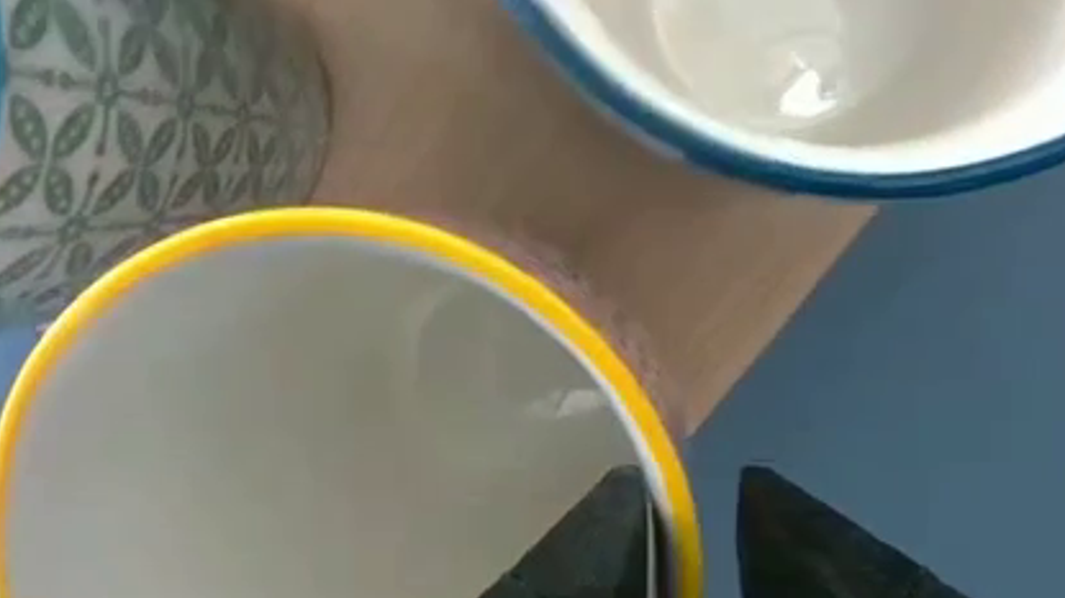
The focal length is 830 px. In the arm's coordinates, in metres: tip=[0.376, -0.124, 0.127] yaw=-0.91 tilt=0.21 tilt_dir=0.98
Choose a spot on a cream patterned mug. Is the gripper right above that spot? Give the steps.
Cream patterned mug: pixel (65, 101)
Going straight down, the gripper lands at: (694, 500)
Gap right in the image ≈ -0.078 m
Gap up in the image ≈ 0.051 m
Image right, in the arm's axes = (cos(yaw), sin(yaw)) = (cos(-0.91), sin(-0.91)) = (0.614, -0.790)
Image up, in the arm's axes = (-sin(yaw), cos(yaw)) = (0.790, 0.614)
Move = gap right × image right + gap up × image up = -0.078 × (0.614, -0.790) + 0.051 × (0.790, 0.614) = (-0.008, 0.093) m
Goal = tip + move = (0.376, -0.124) + (-0.008, 0.093) = (0.368, -0.031) m
Distance to move = √((-0.008)² + 0.093²) = 0.093 m
Lined up (within 0.02 m)? 0.093 ≥ 0.02, so no
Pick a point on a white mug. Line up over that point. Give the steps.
White mug: pixel (322, 409)
Going straight down, the gripper lands at: (694, 500)
Gap right in the image ≈ -0.067 m
Gap up in the image ≈ 0.003 m
Image right, in the arm's axes = (cos(yaw), sin(yaw)) = (cos(-0.91), sin(-0.91)) = (0.614, -0.790)
Image up, in the arm's axes = (-sin(yaw), cos(yaw)) = (0.790, 0.614)
Move = gap right × image right + gap up × image up = -0.067 × (0.614, -0.790) + 0.003 × (0.790, 0.614) = (-0.039, 0.055) m
Goal = tip + move = (0.376, -0.124) + (-0.039, 0.055) = (0.337, -0.069) m
Distance to move = √((-0.039)² + 0.055²) = 0.067 m
Already lined up (within 0.02 m)? 0.067 ≥ 0.02, so no
